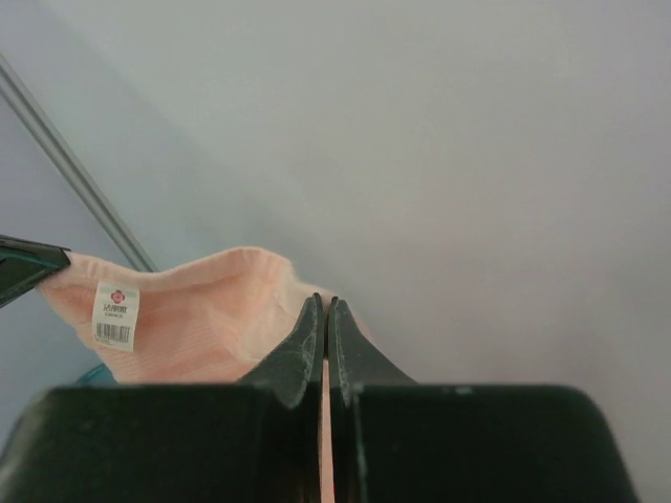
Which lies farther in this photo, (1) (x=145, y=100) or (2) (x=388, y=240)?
(1) (x=145, y=100)

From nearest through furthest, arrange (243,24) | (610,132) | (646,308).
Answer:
(610,132) → (646,308) → (243,24)

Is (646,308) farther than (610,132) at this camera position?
Yes

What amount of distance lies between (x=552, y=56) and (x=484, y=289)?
0.197 m

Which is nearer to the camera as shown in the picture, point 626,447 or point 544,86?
point 544,86

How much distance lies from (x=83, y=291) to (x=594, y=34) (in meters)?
0.348

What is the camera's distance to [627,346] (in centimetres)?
31.3

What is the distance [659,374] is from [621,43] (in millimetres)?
249

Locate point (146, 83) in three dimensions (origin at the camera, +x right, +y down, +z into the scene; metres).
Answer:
(-0.208, -0.188, 0.452)

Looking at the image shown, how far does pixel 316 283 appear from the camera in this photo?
0.515 metres

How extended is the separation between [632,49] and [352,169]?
0.686ft

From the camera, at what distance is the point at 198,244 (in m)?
0.641

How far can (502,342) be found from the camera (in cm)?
38.9

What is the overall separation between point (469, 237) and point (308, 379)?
285mm

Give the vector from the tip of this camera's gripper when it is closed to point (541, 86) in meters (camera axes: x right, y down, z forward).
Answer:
(0.125, -0.119, 0.091)

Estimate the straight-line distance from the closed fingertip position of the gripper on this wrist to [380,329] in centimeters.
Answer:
35.9

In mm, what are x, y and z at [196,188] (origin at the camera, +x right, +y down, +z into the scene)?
(-179, -84, 534)

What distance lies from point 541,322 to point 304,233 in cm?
25.3

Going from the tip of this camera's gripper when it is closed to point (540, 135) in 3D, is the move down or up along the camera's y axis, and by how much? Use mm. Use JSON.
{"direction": "up", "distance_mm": 94}

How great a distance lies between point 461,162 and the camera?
0.982ft

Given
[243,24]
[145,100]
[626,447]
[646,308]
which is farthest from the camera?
[145,100]

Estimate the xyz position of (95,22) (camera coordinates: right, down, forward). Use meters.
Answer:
(-0.254, -0.246, 0.433)

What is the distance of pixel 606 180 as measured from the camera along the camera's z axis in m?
0.250

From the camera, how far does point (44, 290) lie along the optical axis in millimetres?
281

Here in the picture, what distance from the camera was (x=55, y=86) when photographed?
576 millimetres

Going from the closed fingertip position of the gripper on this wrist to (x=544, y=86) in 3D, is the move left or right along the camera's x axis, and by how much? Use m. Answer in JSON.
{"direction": "right", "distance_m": 0.126}

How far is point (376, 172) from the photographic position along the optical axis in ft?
1.149
